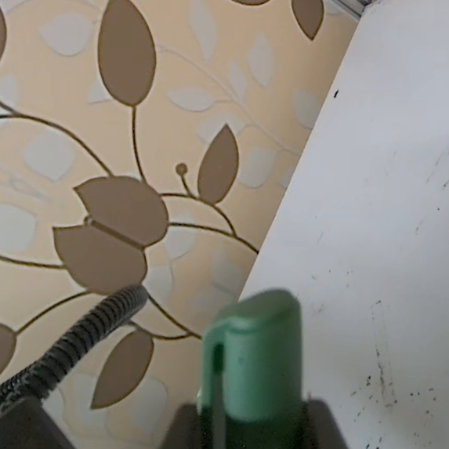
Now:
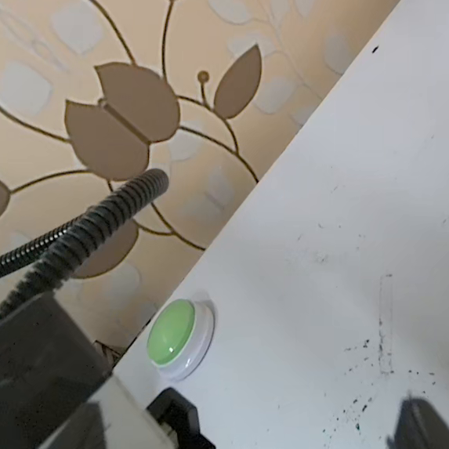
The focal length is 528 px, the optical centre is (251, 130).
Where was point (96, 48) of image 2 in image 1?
[72, 171]
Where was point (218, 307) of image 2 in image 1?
hidden
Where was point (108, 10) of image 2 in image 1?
[75, 132]
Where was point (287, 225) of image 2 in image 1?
[286, 287]
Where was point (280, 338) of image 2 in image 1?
hidden
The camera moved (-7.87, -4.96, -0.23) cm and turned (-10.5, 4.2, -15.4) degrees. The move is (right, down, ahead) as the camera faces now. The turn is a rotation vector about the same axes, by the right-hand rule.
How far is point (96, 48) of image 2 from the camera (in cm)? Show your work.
Match in image 1: (72, 171)
Lens distortion: small, but non-square pixels can throw off triangulation
Depth ≈ 68.5 cm
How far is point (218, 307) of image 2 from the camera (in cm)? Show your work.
Match in image 1: hidden, so can't triangulate
Depth ≈ 62.4 cm
